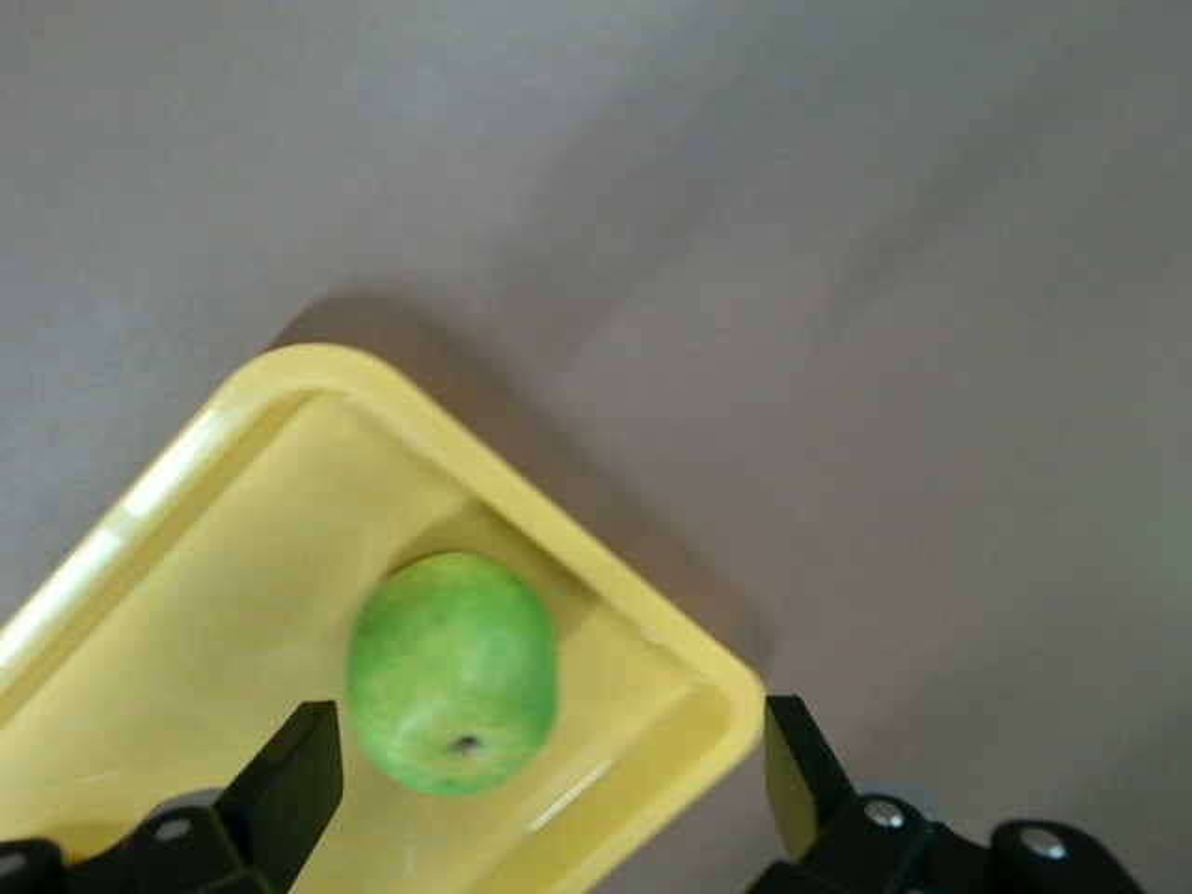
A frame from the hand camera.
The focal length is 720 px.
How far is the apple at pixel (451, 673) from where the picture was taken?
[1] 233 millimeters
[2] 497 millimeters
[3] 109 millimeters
[1]
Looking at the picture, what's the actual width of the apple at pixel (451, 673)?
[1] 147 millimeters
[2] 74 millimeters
[2]
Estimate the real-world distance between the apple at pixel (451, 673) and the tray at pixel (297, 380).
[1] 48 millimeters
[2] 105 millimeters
[2]
